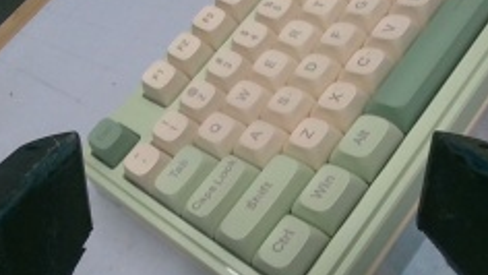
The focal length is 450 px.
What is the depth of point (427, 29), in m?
0.17
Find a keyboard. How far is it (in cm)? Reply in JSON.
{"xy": [348, 48], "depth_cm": 18.4}
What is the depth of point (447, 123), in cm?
15.8
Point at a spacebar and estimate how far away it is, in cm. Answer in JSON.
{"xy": [400, 100], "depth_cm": 16.0}
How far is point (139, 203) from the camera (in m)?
0.19
